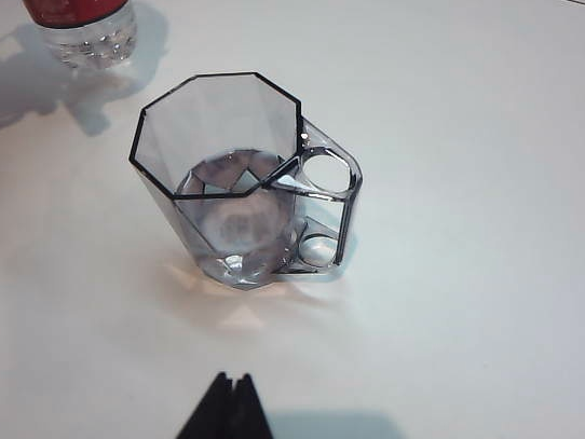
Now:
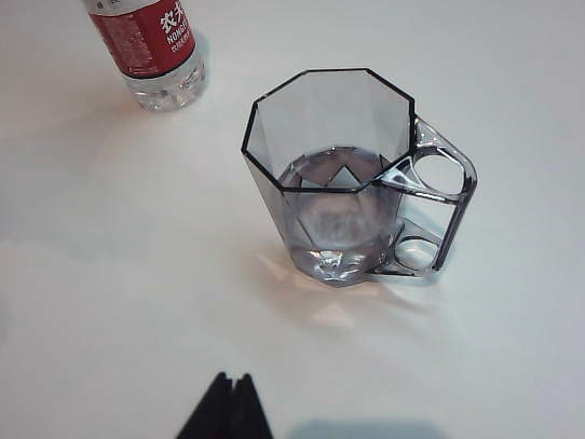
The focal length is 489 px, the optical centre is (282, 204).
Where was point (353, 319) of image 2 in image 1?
[262, 321]
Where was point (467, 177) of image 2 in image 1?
[353, 175]
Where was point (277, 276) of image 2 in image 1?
[186, 284]
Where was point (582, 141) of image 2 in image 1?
[466, 133]
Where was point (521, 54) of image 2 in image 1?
[411, 53]
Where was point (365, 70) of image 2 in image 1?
[254, 74]
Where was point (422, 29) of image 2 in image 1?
[319, 31]
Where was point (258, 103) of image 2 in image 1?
[147, 109]
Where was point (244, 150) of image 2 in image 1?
[132, 159]
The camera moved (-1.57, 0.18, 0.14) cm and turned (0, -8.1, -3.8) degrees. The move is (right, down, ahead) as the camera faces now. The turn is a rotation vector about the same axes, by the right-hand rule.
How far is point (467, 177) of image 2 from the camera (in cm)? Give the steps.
In image 1: (353, 175)
Lens distortion: small
With the camera's turn undone = (353, 175) rotated by (0, 8.1, 3.8) degrees = (427, 181)
Parallax in x = 427 - 467 = -40 px
Pixels from centre = 427 - 282 = 145 px
Depth = (focal length * move right - pixels from centre * move ahead) / parallax = (489 * (-1.57) - 145 * 0.14) / (-40) = (-767.73 - 20.3) / (-40) = -788.03 / (-40) = 19.7 cm
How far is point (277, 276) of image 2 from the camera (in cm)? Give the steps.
In image 1: (186, 284)
Lens distortion: small
With the camera's turn undone = (186, 284) rotated by (0, 8.1, 3.8) degrees = (251, 278)
Parallax in x = 251 - 277 = -26 px
Pixels from centre = 251 - 282 = -31 px
Depth = (focal length * move right - pixels from centre * move ahead) / parallax = (489 * (-1.57) - (-31) * 0.14) / (-26) = (-767.73 - (-4.34)) / (-26) = -763.39 / (-26) = 29.4 cm
